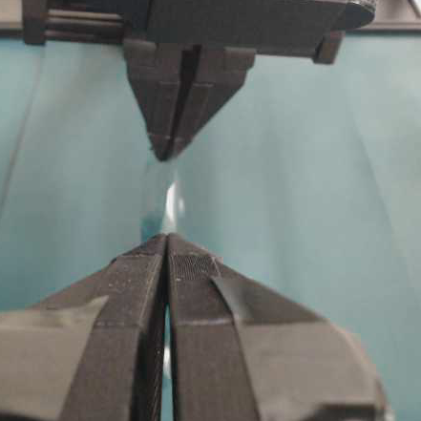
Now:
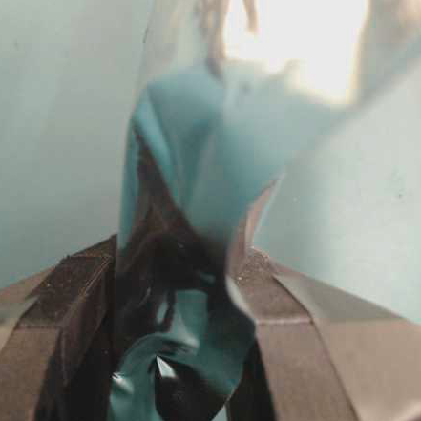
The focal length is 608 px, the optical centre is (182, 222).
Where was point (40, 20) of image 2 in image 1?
[92, 194]
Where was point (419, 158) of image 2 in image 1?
[263, 235]
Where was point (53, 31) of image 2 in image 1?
[98, 199]
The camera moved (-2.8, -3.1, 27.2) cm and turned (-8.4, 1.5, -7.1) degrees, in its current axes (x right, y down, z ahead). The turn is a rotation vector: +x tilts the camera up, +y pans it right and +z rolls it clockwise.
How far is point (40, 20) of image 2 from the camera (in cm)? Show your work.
Match in image 1: (92, 194)
Lens distortion: small
Without the rotation = (92, 194) rotated by (8.4, -1.5, 7.1) degrees = (84, 91)
Parallax in y = 91 - 20 = 71 px
Pixels from centre = 91 - 222 = -131 px
Depth = (focal length * move down - pixels from centre * move ahead) / parallax = (608 * (-3.1) - (-131) * 27.2) / 71 = (-1884.8 - (-3563.2)) / 71 = 1678.4 / 71 = 23.6 cm
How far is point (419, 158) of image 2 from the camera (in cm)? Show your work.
Match in image 1: (263, 235)
Lens distortion: small
Without the rotation = (263, 235) rotated by (8.4, -1.5, 7.1) degrees = (251, 155)
Parallax in x = 251 - 419 = -168 px
Pixels from centre = 251 - 182 = 69 px
Depth = (focal length * move right - pixels from centre * move ahead) / parallax = (608 * (-2.8) - 69 * 27.2) / (-168) = (-1702.4 - 1876.8) / (-168) = -3579.2 / (-168) = 21.3 cm
